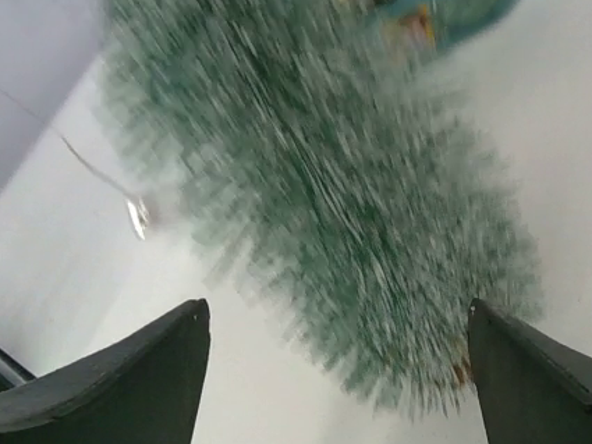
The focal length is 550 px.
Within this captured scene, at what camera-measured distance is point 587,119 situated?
37.8cm

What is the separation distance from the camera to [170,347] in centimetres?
11.8

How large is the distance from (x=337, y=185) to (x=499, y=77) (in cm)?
29.7

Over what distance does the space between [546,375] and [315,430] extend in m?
0.300

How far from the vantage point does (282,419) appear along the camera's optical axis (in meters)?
0.379

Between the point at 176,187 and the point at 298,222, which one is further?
the point at 176,187

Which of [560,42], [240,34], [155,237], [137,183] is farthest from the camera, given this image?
[137,183]

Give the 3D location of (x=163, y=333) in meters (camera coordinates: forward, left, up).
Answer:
(0.118, 0.028, -0.024)

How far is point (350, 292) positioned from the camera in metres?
0.234

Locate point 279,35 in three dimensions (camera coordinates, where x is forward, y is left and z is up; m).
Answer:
(0.176, 0.005, 0.059)

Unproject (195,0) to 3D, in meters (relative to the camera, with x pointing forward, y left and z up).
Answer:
(0.171, 0.030, 0.067)

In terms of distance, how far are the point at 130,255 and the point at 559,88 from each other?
0.409m

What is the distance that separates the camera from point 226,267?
1.555ft

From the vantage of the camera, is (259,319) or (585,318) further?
(259,319)

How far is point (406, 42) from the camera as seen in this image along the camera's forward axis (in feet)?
1.463

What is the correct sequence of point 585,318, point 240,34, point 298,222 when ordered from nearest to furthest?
point 240,34, point 298,222, point 585,318

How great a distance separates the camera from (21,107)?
2.483 ft

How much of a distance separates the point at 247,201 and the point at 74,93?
631 mm

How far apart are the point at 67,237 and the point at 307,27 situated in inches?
19.80

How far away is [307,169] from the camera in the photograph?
19.6cm

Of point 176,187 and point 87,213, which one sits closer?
point 176,187

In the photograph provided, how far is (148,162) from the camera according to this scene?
0.602 meters

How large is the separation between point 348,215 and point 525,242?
0.201 metres
